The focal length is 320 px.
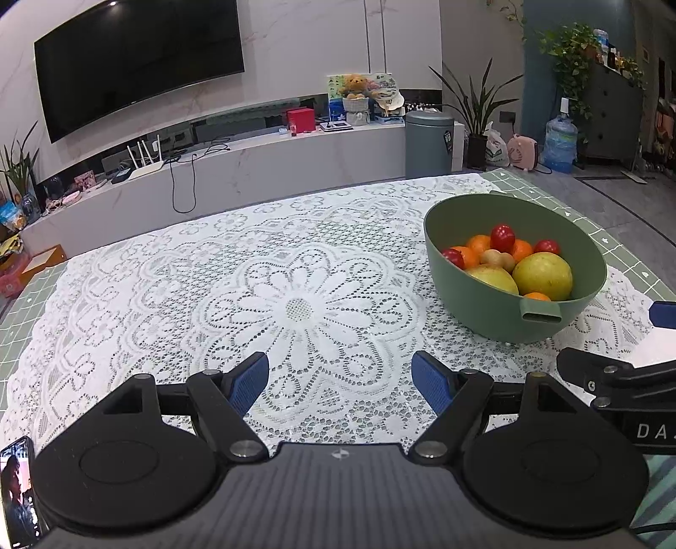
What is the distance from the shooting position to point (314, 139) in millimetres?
1451

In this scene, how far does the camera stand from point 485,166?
1781 millimetres

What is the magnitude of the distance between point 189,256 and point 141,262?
0.311 ft

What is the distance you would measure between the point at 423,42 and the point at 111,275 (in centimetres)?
197.8

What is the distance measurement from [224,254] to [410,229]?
0.881 feet

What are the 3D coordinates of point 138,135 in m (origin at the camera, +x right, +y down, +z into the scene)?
(-1.120, -0.821, 1.356)

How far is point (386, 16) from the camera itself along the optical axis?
1.31m

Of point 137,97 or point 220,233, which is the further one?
point 137,97

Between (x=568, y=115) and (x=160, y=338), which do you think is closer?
(x=160, y=338)

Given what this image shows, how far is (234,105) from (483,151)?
1.51 meters

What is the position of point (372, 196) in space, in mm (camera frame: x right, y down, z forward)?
(59, -151, 540)

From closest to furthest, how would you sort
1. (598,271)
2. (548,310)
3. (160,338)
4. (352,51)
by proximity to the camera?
(548,310), (598,271), (160,338), (352,51)

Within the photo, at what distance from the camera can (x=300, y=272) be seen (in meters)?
0.38

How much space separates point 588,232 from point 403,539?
1.897 ft

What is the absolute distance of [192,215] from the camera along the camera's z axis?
4.877 feet

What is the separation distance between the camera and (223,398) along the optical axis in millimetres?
83

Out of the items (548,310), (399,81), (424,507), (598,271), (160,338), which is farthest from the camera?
(399,81)

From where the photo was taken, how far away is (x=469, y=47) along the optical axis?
1.49 meters

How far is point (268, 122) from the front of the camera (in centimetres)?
159.9

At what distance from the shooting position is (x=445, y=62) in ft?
5.05

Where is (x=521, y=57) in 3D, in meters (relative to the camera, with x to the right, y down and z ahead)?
(1.323, -1.634, 1.559)

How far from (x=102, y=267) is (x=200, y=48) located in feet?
4.42

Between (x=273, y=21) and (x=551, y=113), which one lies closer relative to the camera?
(x=273, y=21)
